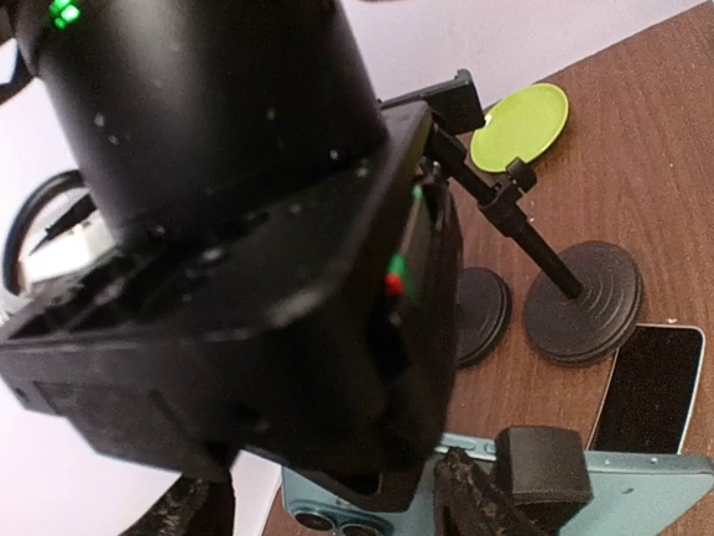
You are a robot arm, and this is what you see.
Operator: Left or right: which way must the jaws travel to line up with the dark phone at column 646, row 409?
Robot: Right.
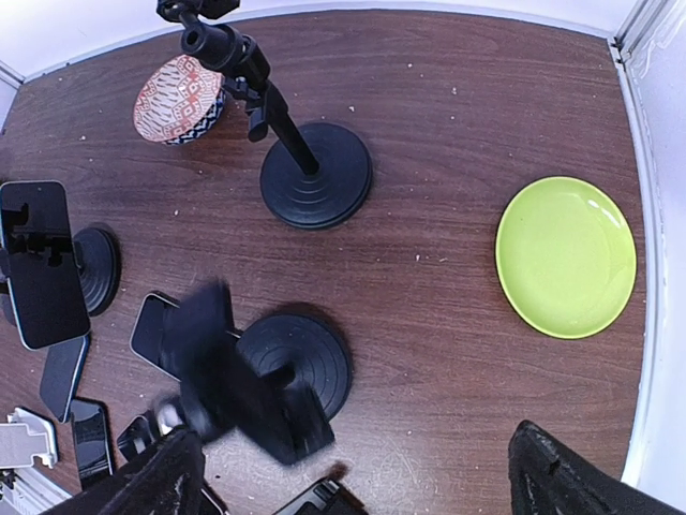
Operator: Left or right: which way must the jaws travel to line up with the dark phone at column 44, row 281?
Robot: Left.
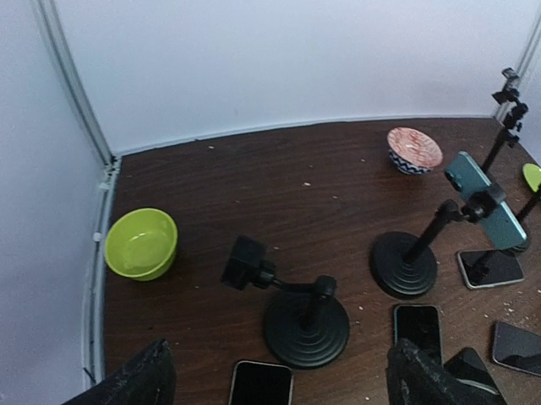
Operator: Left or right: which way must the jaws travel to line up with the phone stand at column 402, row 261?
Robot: Right.
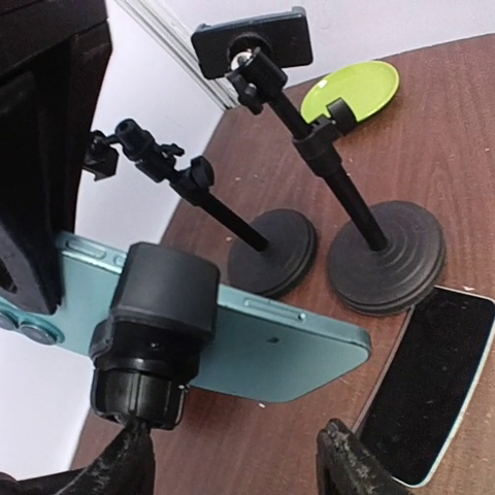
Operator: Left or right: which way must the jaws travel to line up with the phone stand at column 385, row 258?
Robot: Right.
